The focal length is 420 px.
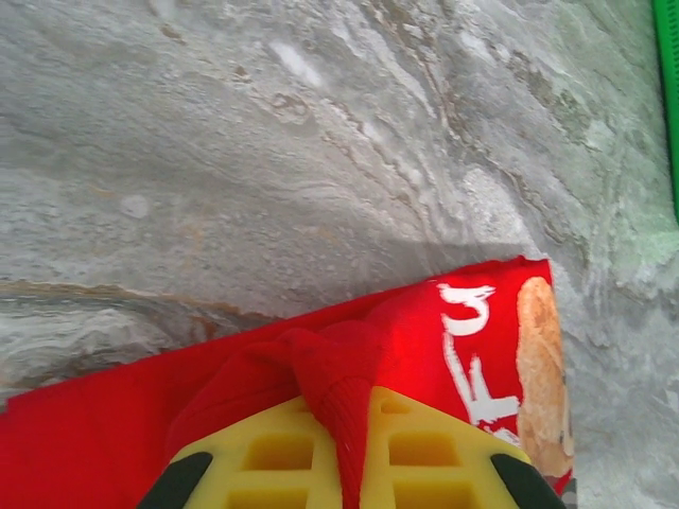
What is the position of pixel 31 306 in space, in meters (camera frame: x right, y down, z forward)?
(-0.118, 0.020, 0.155)

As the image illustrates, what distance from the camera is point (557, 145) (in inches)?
13.94

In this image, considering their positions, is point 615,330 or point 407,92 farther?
point 615,330

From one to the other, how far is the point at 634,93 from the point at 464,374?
403mm

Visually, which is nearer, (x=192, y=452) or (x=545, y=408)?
(x=192, y=452)

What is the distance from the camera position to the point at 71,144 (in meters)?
0.17

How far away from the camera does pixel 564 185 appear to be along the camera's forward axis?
35.6 centimetres

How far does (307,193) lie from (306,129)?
0.114ft

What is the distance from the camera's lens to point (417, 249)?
0.854 feet

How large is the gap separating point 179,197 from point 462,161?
19.0 cm

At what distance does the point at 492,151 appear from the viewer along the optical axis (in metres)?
0.31

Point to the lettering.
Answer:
[476,381]

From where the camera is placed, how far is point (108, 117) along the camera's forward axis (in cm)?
17.4

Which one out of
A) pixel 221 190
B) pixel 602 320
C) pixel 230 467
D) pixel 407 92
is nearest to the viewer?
pixel 230 467

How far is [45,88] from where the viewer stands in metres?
0.16

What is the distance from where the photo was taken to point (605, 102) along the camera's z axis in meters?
0.40

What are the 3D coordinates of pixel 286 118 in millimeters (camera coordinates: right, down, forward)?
(-30, -72, 218)

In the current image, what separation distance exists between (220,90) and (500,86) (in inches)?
8.66
